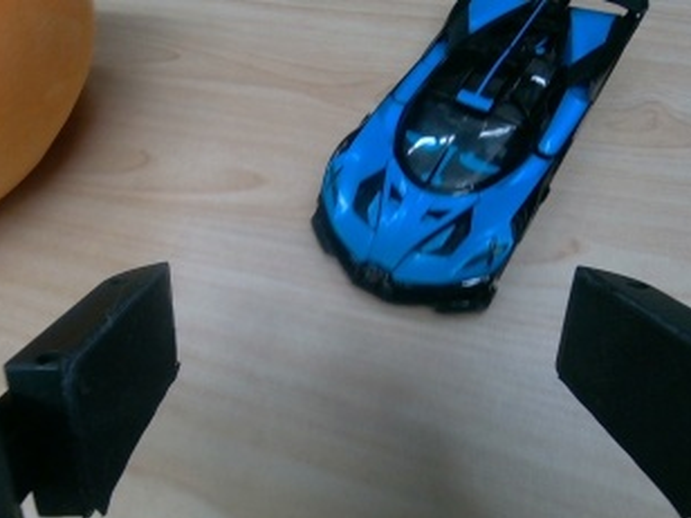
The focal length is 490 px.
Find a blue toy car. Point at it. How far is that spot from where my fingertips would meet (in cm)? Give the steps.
Where the fingertips would meet: pixel (356, 296), depth ≈ 11.2 cm
Blue toy car: pixel (436, 185), depth ≈ 15.5 cm
Forward = object depth - fingertip depth = 15.5 - 11.2 = 4.3 cm
Right of the fingertips ≈ 2.9 cm
Down from the fingertips ≈ -3.3 cm
Total distance = √(forward² + right² + down²) = √(4.3² + 2.9² + (-3.3)²) = 6.1 cm
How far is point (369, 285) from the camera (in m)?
0.158
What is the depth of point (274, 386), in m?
0.150
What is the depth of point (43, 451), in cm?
6.4
